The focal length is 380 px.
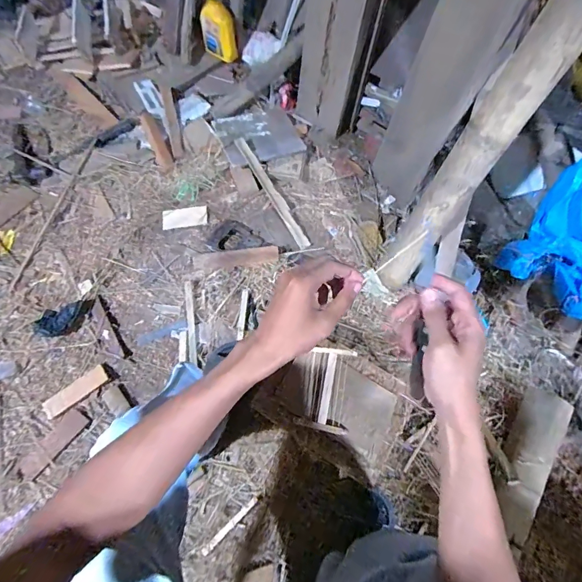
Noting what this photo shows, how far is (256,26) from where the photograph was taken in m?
1.24

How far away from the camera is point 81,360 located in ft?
2.98

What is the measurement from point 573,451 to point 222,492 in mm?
752

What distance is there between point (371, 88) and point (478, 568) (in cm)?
105.9

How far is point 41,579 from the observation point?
1.026 feet

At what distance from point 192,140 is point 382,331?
77.5cm

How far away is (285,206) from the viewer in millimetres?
1056

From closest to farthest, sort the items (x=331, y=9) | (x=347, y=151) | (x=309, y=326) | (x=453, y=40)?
1. (x=309, y=326)
2. (x=453, y=40)
3. (x=331, y=9)
4. (x=347, y=151)

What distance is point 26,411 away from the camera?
856mm

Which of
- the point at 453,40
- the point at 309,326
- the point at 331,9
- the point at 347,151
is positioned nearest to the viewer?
the point at 309,326

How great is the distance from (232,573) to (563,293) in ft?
2.87

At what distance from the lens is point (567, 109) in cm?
73.4

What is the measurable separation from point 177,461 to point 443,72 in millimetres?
893

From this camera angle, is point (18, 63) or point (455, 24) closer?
point (455, 24)

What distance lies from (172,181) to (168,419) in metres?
0.87

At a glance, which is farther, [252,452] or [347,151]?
[347,151]

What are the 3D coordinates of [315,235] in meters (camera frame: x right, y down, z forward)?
(0.069, -0.155, 1.038)

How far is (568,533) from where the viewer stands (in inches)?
29.65

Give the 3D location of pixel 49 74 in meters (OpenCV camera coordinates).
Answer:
(-0.779, -0.702, 1.202)

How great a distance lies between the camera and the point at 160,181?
1081 millimetres

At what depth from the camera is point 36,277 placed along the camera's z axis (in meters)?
0.96

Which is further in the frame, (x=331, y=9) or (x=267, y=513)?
(x=331, y=9)

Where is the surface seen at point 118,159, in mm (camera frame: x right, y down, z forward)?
(-501, -386, 1095)
